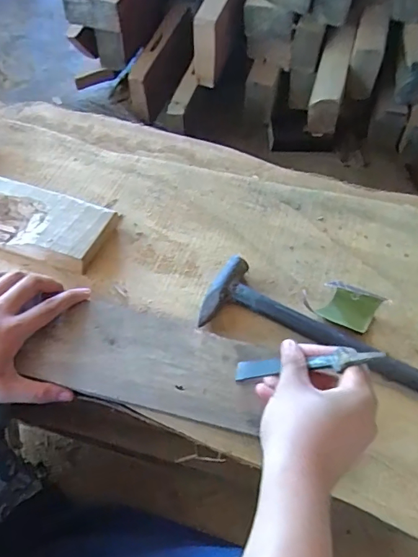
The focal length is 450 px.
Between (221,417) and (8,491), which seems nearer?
(221,417)

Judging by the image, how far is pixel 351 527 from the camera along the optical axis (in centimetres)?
61.8

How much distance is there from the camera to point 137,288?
0.528 metres

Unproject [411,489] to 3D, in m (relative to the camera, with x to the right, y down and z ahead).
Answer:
(0.184, 0.192, 0.407)

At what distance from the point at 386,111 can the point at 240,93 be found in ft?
1.181

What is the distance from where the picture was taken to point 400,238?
0.586 meters

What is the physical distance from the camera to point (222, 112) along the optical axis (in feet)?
3.992

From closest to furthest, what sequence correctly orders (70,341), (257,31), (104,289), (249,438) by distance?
(249,438) < (70,341) < (104,289) < (257,31)

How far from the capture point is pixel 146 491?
66.0 centimetres

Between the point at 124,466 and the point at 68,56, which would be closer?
the point at 124,466

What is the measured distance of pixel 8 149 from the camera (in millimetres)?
668

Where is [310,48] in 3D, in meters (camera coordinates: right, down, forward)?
(0.235, -0.535, 1.058)

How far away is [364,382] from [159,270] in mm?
289

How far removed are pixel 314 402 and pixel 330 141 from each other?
107.1cm

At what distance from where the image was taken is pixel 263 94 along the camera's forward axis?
1.169m

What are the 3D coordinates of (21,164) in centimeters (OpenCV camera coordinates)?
(-26.8, -16.3, 65.2)

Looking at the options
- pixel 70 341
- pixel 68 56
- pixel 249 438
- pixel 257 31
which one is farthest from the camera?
pixel 68 56

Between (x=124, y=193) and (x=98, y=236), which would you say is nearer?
(x=98, y=236)

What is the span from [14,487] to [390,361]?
1.546 ft

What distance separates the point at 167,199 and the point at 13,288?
24.6 cm

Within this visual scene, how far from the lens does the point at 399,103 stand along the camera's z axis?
104.8cm

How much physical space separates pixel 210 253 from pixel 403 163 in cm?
76.2

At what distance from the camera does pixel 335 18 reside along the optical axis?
3.269 feet
